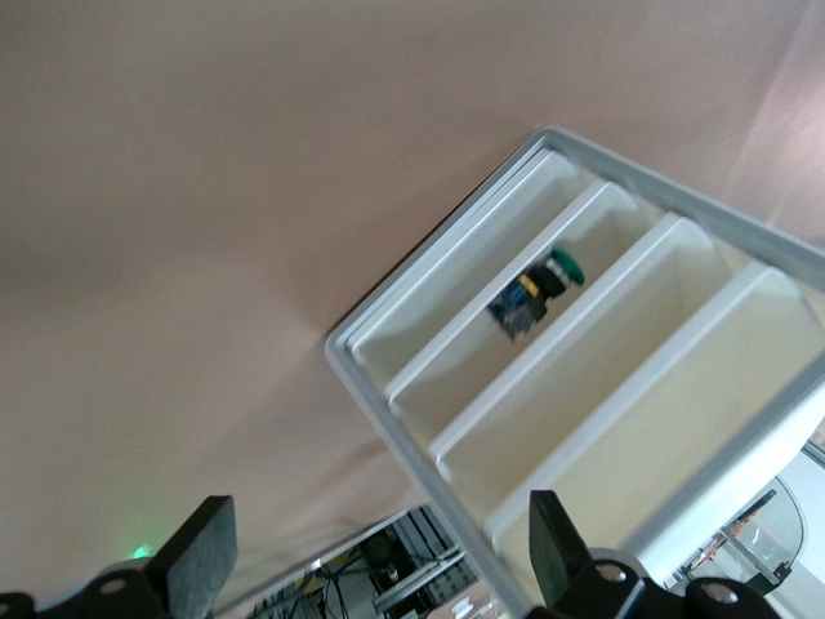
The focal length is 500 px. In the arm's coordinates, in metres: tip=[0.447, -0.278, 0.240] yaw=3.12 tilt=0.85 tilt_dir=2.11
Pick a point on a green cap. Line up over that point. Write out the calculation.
Green cap: at (565, 261)
Going straight down, the gripper lands at: (199, 187)
Offset right in the picture: about 0.226 m
Offset up in the picture: about -0.083 m
Picture right, in the arm's axes = (cos(yaw), sin(yaw)) = (cos(3.12), sin(3.12)) = (-1.000, 0.022)
Picture up, in the arm's axes = (-sin(yaw), cos(yaw)) = (-0.022, -1.000)
Move = offset right * picture right + offset up * picture up = 0.226 * (-1.000, 0.022) + (-0.083) * (-0.022, -1.000) = (-0.224, 0.088) m
Goal = tip + move = (0.447, -0.278) + (-0.224, 0.088) = (0.223, -0.190) m
Distance to move = sqrt((-0.224)^2 + 0.088^2) = 0.241 m
Lined up before moving (within 0.02 m)? 0.241 >= 0.02, so no
